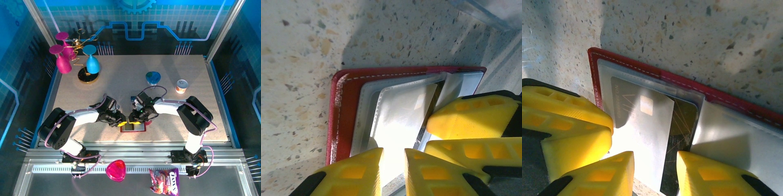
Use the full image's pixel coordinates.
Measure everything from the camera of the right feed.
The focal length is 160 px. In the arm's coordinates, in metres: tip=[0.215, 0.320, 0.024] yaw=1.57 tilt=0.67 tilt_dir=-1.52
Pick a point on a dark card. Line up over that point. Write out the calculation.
Dark card: pixel (682, 119)
Where the gripper would land: (664, 149)
Gap right in the picture ~ 0.011 m
Gap up in the picture ~ 0.028 m
Picture right, in the arm's axes = (cos(yaw), sin(yaw)) = (cos(1.57), sin(1.57)) = (0.001, 1.000)
Picture up, in the arm's axes = (-sin(yaw), cos(yaw)) = (-1.000, 0.001)
Move = gap right * picture right + gap up * picture up = 0.011 * (0.001, 1.000) + 0.028 * (-1.000, 0.001) = (-0.028, 0.011) m
New position = tip + move = (0.215, 0.320) + (-0.028, 0.011) = (0.187, 0.331) m
Distance to move = sqrt((-0.028)**2 + 0.011**2) = 0.030 m
Lined up before moving (within 0.02 m)? 0.030 >= 0.02, so no
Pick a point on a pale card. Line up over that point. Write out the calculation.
Pale card: pixel (644, 126)
Where the gripper would land: (664, 149)
Gap right in the picture ~ -0.015 m
Gap up in the picture ~ 0.011 m
Picture right, in the arm's axes = (cos(yaw), sin(yaw)) = (cos(1.57), sin(1.57)) = (0.001, 1.000)
Picture up, in the arm's axes = (-sin(yaw), cos(yaw)) = (-1.000, 0.001)
Move = gap right * picture right + gap up * picture up = -0.015 * (0.001, 1.000) + 0.011 * (-1.000, 0.001) = (-0.011, -0.015) m
New position = tip + move = (0.215, 0.320) + (-0.011, -0.015) = (0.204, 0.305) m
Distance to move = sqrt((-0.011)**2 + (-0.015)**2) = 0.019 m
Lined up before moving (within 0.02 m)? 0.019 < 0.02, so yes
